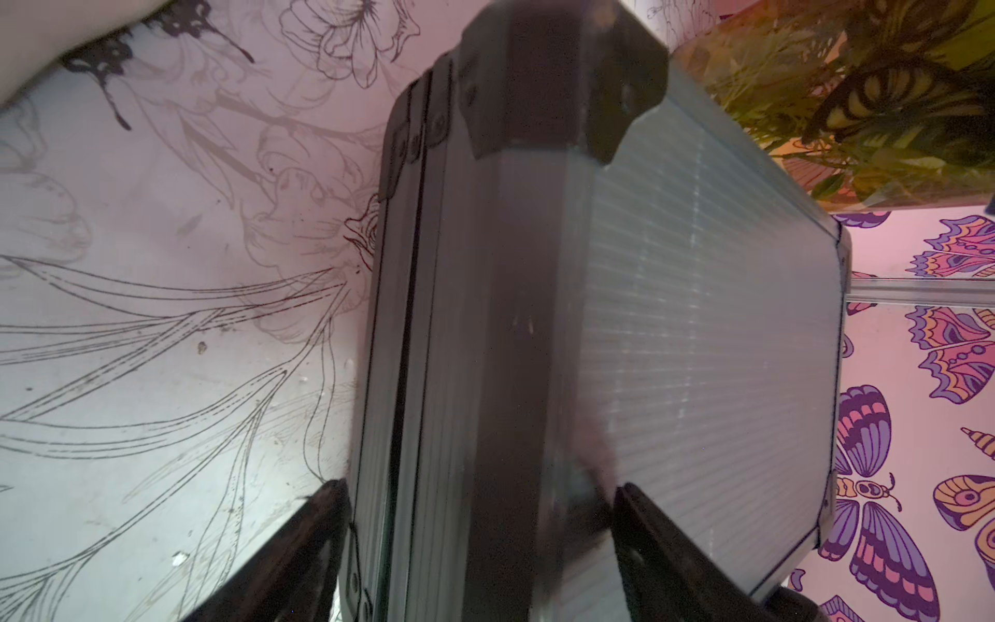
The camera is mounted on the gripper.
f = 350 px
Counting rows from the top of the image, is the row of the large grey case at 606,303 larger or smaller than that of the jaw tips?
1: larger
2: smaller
2
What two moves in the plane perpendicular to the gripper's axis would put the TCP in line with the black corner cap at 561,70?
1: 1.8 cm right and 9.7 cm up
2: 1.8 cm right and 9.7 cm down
1
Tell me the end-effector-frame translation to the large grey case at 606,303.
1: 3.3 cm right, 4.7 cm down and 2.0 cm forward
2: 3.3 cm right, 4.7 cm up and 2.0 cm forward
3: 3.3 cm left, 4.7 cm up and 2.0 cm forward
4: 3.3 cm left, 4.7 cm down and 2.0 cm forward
2
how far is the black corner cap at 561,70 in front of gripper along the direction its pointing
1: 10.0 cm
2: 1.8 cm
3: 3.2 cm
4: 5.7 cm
3
